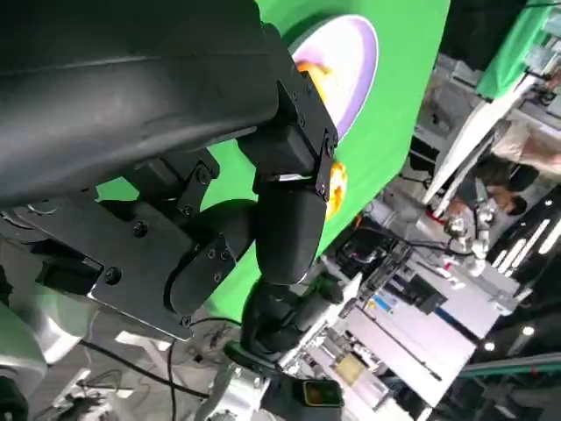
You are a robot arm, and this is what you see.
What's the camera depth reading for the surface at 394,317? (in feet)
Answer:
10.5 ft
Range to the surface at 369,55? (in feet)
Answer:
1.3 ft
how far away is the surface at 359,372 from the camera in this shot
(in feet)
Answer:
9.4 ft
